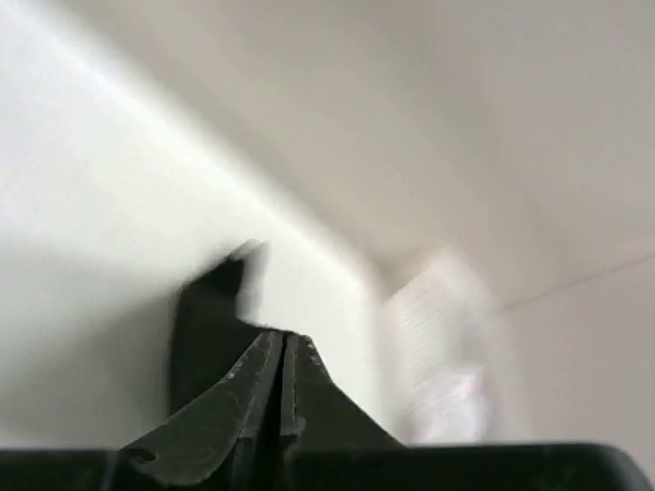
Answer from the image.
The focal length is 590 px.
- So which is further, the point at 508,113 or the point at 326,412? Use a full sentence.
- Seen from the camera, of the point at 508,113 and the point at 326,412 the further one is the point at 508,113.
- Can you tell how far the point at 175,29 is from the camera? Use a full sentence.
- From where the picture was taken, the point at 175,29 is about 25.0 inches away.
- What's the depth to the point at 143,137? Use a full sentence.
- The distance between the lens and the point at 143,137 is 25.2 inches.
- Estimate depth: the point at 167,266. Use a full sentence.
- The depth of the point at 167,266 is 23.1 inches.
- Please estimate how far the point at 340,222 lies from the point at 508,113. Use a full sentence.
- The estimated distance from the point at 508,113 to the point at 340,222 is 11.2 inches.
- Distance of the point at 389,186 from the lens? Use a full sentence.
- The distance from the camera to the point at 389,186 is 32.6 inches.
